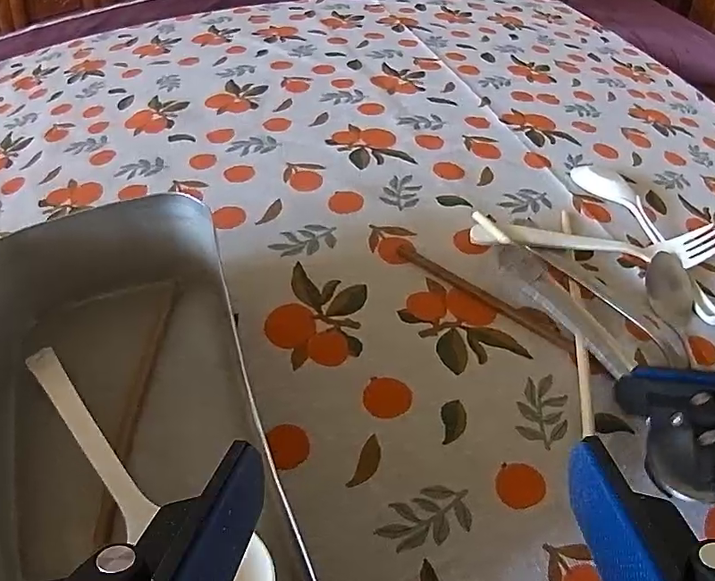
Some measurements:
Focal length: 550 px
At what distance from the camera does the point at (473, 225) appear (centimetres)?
Depth: 31.4 centimetres.

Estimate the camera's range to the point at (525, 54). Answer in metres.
About 0.520 metres.

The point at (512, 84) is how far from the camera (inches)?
Roughly 18.2 inches.

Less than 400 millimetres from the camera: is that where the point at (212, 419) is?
yes

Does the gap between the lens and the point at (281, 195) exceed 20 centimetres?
yes

